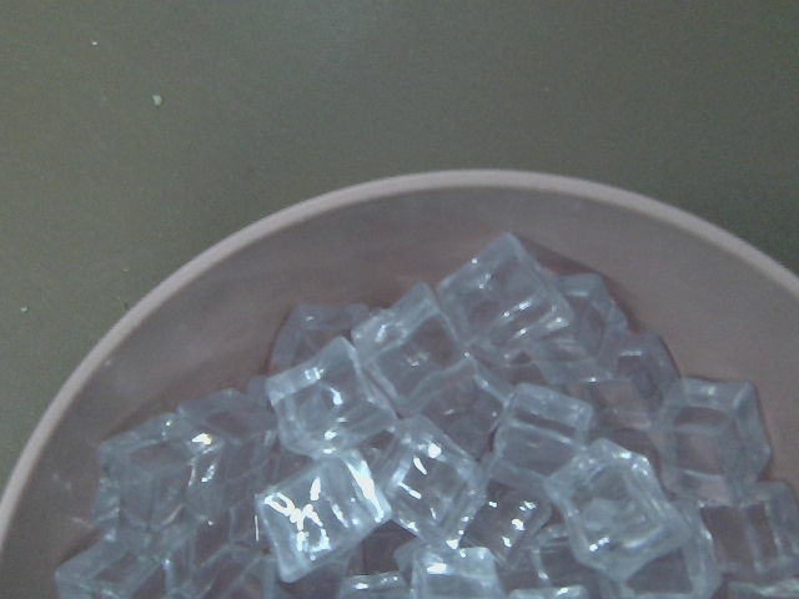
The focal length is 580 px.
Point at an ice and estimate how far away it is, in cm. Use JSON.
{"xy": [622, 523], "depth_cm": 15.0}
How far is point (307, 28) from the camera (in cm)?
22.2
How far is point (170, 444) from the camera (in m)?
0.14
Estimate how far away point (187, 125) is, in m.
0.22
